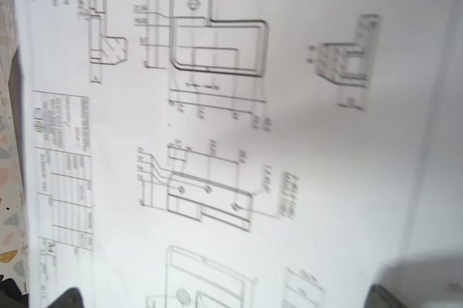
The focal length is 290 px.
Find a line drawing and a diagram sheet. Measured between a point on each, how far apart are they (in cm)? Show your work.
Line drawing: pixel (346, 61), depth: about 9.3 cm
Diagram sheet: pixel (235, 18), depth: about 11.0 cm
Offset across the image: about 4.0 cm
Depth offset = 11.0 - 9.3 = 1.7 cm
Distance = sqrt(offset across the image^2 + depth offset^2) = sqrt(4.0^2 + 1.7^2) = 4.3 cm
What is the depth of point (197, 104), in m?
0.121
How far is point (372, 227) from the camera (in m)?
0.092
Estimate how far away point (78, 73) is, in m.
0.142
